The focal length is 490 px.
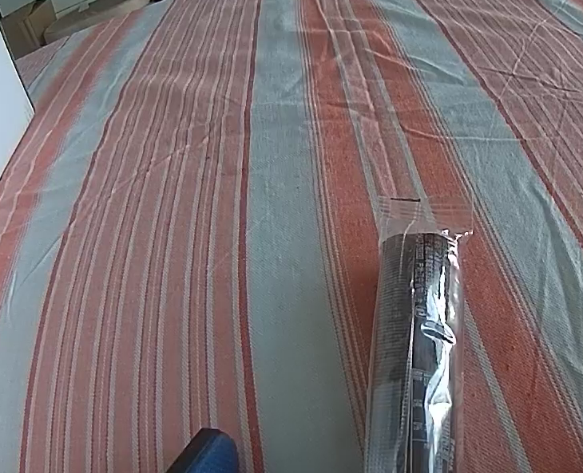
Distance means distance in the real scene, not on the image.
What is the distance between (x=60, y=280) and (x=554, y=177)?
0.182 m

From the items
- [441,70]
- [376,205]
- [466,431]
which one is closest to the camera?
[466,431]

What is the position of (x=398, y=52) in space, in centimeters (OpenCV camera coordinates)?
(4.9, -9.5, 23.4)

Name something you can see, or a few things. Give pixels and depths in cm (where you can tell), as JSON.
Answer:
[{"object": "clear wrapper", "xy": [415, 398]}, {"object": "striped tablecloth", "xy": [270, 195], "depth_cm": 17.3}]

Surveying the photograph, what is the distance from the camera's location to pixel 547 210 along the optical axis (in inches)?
5.62

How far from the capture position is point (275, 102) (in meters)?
0.217

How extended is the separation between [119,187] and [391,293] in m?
0.133

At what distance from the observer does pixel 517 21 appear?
24.7 centimetres

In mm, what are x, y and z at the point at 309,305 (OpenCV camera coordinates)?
(5, 19, 136)

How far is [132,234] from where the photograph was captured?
175 mm

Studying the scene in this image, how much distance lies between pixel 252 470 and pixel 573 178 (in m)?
0.140

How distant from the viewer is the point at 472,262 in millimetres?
135

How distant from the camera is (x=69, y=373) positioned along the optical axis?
13.9 centimetres

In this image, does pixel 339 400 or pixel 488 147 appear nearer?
pixel 339 400

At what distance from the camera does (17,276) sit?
17.8 centimetres

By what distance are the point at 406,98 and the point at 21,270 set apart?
0.174 meters

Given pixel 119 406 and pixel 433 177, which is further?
pixel 433 177

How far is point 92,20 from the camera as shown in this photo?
213.8 cm
